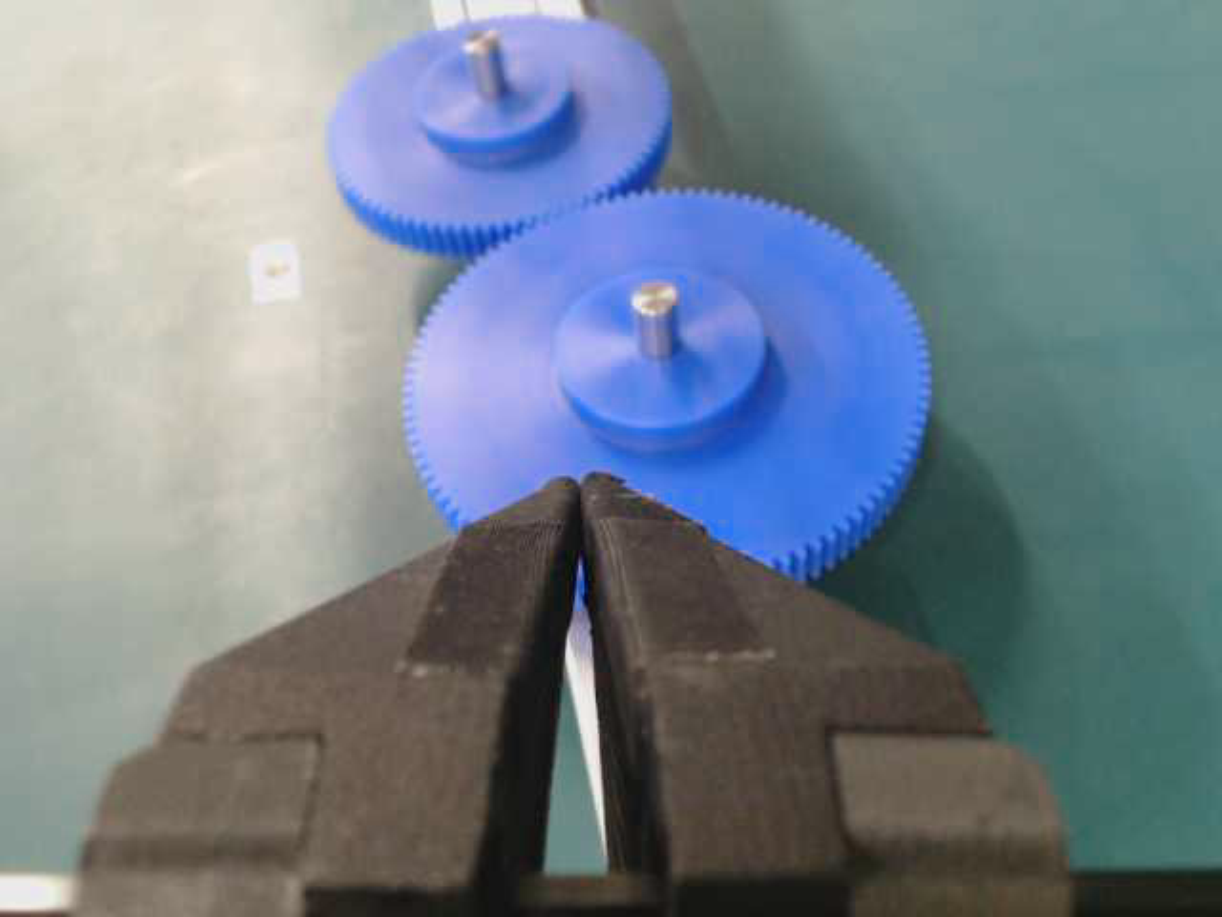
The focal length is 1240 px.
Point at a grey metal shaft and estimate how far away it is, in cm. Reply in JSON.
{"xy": [655, 300], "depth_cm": 32.7}
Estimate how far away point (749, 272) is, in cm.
36.7
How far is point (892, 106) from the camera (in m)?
0.48
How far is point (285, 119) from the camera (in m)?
0.52
